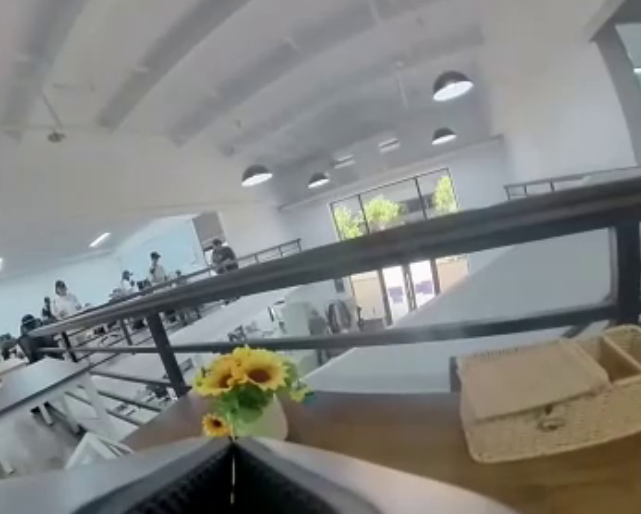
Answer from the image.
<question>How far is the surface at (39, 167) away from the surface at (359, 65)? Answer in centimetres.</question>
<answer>545</answer>
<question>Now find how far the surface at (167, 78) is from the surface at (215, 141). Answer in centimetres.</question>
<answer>229</answer>
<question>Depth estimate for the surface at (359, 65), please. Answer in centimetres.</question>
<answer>479</answer>
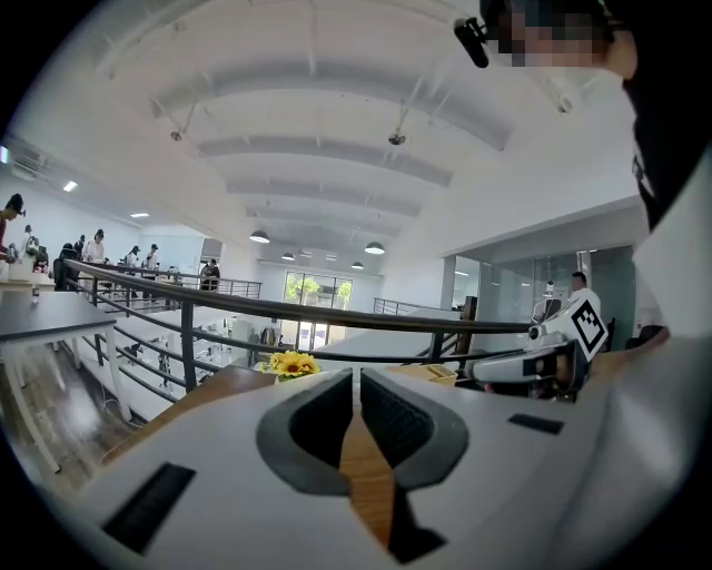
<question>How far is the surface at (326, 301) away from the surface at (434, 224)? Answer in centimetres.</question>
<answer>474</answer>
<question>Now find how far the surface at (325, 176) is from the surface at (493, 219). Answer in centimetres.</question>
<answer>389</answer>
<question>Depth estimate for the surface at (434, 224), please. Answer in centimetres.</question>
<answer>403</answer>
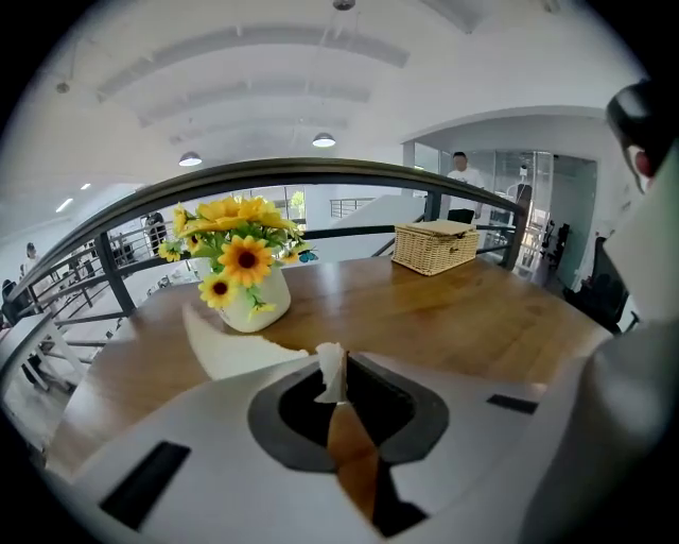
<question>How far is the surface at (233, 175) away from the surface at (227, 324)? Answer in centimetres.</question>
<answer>41</answer>
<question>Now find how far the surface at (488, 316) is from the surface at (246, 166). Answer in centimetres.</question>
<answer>67</answer>
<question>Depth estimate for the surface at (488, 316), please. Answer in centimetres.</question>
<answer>21</answer>
